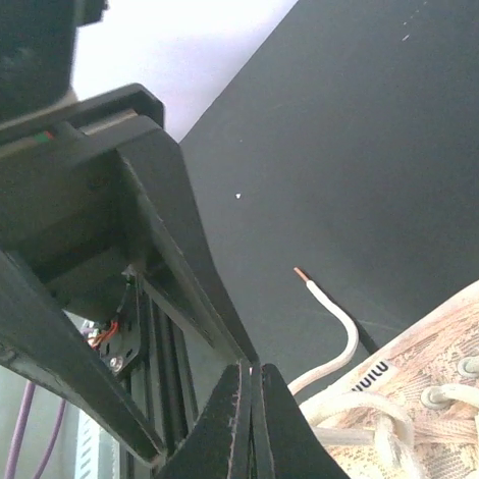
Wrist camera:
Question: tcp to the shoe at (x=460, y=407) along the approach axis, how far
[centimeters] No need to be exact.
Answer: 2

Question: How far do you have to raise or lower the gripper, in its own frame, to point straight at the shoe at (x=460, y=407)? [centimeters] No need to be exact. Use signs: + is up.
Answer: -3

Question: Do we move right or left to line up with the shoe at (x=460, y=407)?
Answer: right

